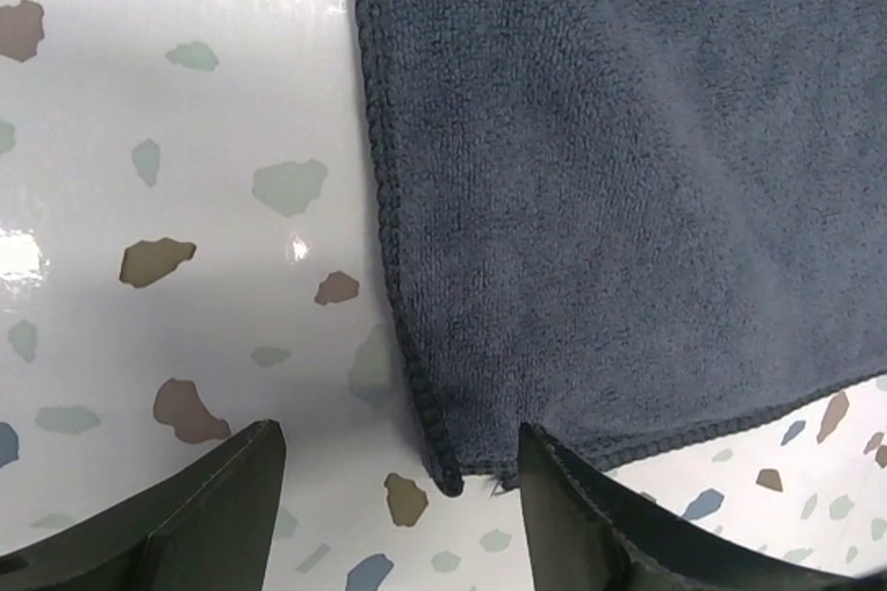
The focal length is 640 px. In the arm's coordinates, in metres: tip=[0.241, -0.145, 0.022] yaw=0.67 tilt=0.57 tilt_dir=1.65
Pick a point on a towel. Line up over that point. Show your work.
Towel: at (660, 144)
Where the gripper would land: (382, 410)
Error right in the image ≈ 0.065 m
Error up in the image ≈ 0.064 m
Image right, in the arm's axes = (cos(yaw), sin(yaw)) = (cos(0.67), sin(0.67)) = (0.784, 0.621)
Image up, in the arm's axes = (-sin(yaw), cos(yaw)) = (-0.621, 0.784)
Move = error right × image right + error up × image up = 0.065 × (0.784, 0.621) + 0.064 × (-0.621, 0.784) = (0.011, 0.091) m
New position = tip + move = (0.241, -0.145) + (0.011, 0.091) = (0.252, -0.054) m
Length of the move = √(0.011² + 0.091²) = 0.092 m
Lined up before the move (within 0.02 m)? 0.092 ≥ 0.02, so no
